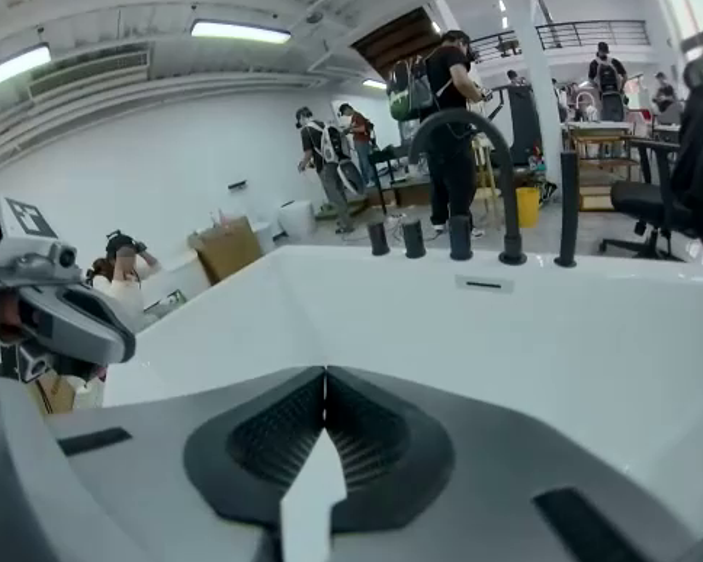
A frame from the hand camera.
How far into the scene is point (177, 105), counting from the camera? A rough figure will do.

174 centimeters.

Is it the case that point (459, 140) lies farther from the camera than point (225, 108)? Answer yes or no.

No.

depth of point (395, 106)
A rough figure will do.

112 centimeters.

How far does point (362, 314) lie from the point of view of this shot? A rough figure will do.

59 centimeters.

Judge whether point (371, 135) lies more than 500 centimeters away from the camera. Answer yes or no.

No.

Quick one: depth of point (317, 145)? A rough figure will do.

216 centimeters.

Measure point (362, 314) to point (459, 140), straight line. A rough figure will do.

129 centimeters.

